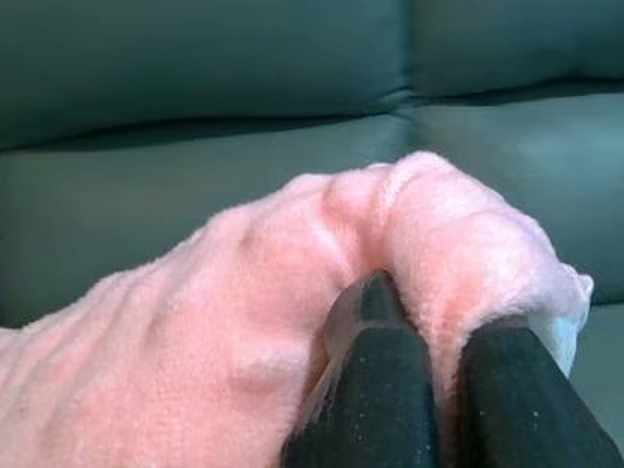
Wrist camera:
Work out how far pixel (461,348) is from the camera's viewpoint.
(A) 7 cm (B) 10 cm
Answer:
A
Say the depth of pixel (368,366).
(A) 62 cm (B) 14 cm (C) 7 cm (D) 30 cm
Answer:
C
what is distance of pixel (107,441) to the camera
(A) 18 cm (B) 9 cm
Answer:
B
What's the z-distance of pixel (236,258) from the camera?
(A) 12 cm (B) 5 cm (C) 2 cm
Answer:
A
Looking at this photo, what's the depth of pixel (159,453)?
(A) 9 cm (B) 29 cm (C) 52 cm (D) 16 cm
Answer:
A
